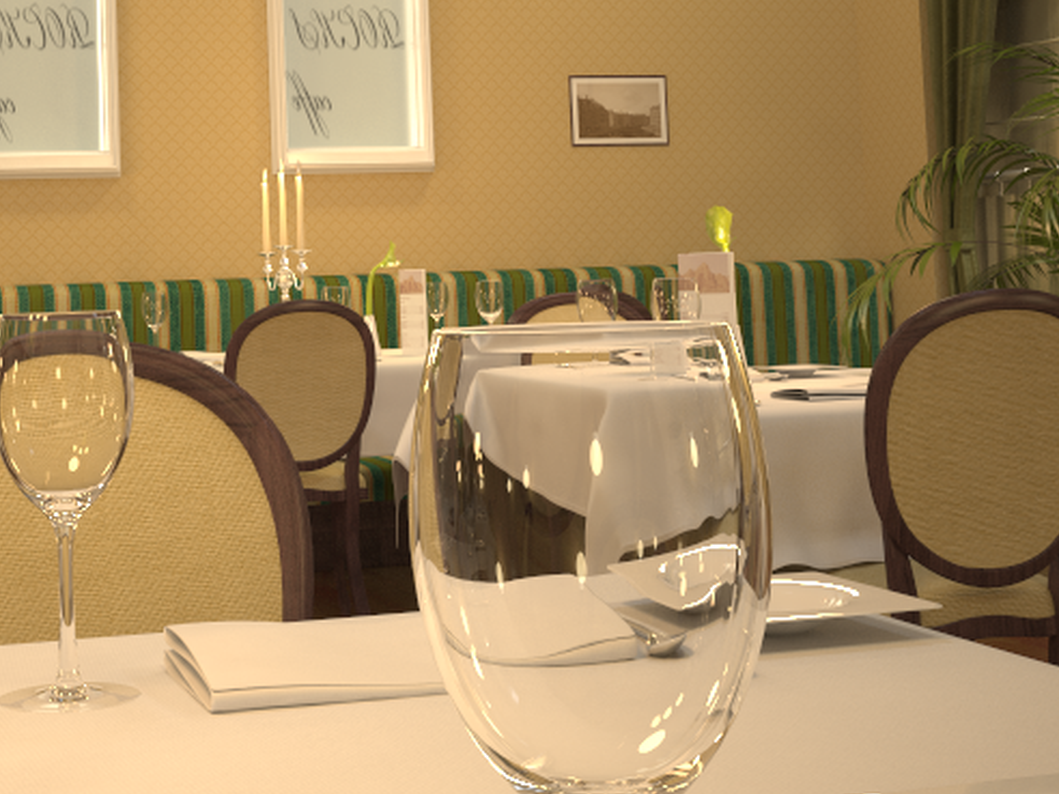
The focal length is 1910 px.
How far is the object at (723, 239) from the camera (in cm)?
390.4
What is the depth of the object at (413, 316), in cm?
614.3
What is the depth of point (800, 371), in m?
4.189
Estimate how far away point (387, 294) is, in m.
6.205
